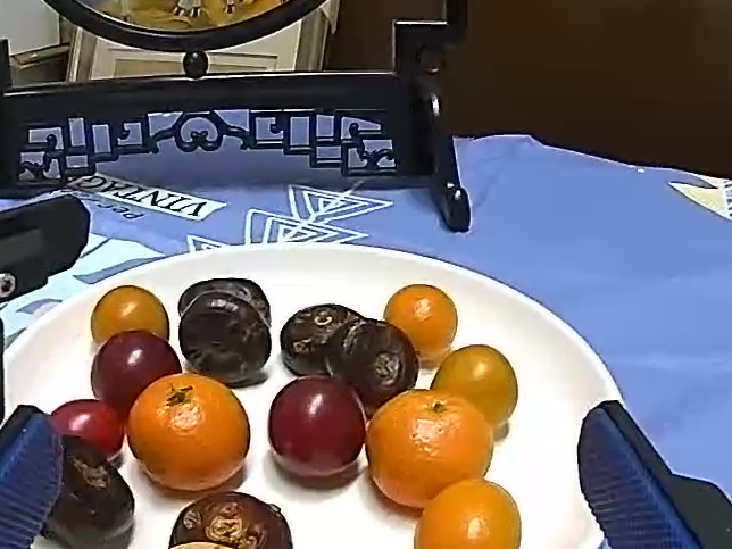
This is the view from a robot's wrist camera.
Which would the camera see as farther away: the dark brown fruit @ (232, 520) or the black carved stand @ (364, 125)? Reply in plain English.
That's the black carved stand.
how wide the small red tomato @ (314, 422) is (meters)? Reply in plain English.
Maybe 0.035 m.
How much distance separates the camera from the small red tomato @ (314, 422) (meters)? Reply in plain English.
Somewhere near 0.242 m.
